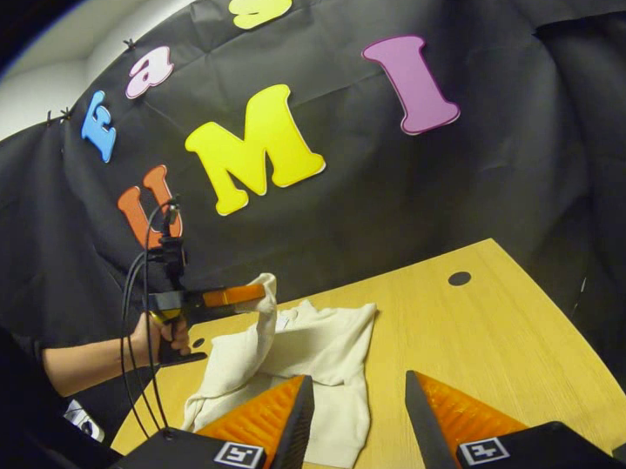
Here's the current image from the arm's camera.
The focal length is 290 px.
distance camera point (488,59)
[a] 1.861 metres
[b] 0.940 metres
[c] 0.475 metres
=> c
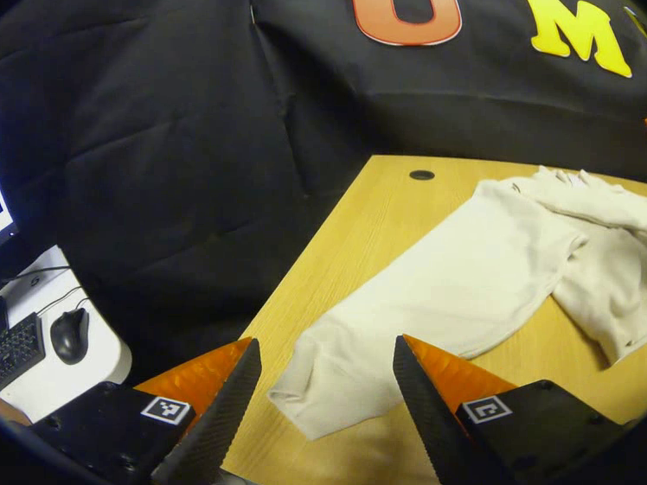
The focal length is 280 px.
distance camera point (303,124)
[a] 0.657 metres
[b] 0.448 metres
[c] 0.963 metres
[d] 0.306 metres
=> a
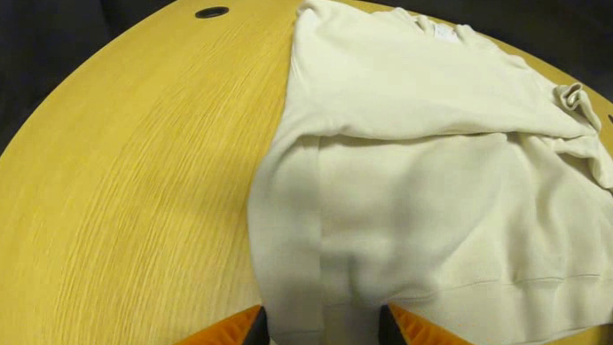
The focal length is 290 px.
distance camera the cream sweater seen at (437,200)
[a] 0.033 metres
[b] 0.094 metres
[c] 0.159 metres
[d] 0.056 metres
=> c
